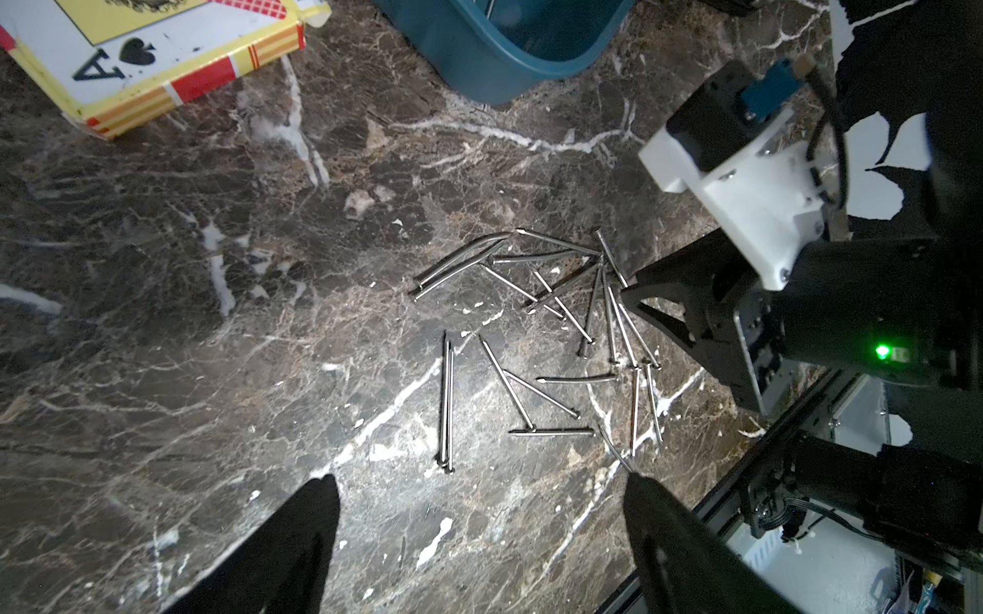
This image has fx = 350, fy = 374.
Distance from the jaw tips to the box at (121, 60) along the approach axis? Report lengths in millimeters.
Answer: 88 mm
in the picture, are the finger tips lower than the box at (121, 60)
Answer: yes
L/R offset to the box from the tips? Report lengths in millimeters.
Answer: left 133 mm
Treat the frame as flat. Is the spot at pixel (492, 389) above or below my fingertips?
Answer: above
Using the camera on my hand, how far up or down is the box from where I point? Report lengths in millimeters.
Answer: up 104 mm
